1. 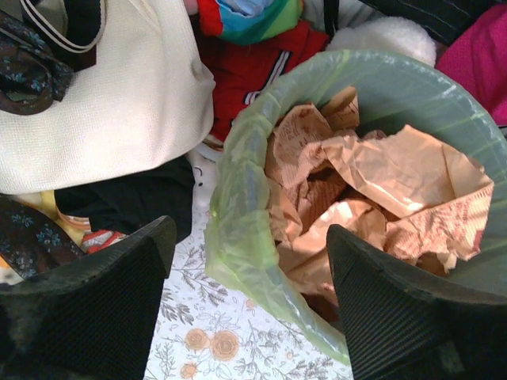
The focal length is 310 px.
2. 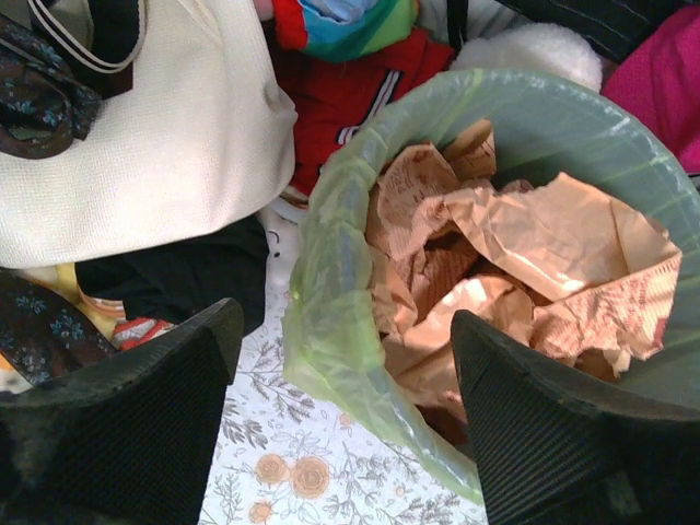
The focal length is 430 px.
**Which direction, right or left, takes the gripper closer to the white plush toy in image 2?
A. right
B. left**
A.

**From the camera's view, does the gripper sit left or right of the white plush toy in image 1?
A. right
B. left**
B.

